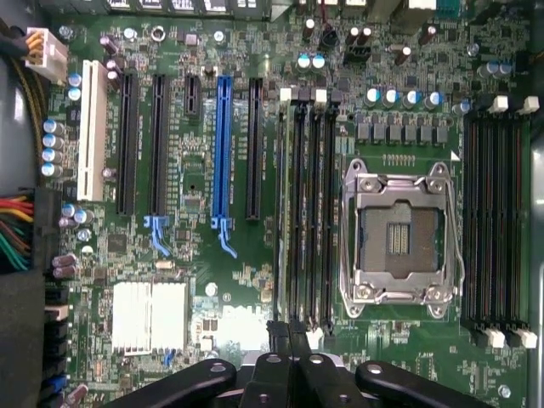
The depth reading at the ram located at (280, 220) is 0.220 m.
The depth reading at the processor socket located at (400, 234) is 0.220 m.
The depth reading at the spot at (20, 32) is 0.204 m.
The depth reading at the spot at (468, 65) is 0.228 m.
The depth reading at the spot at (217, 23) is 0.223 m.
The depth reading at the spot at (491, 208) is 0.222 m.
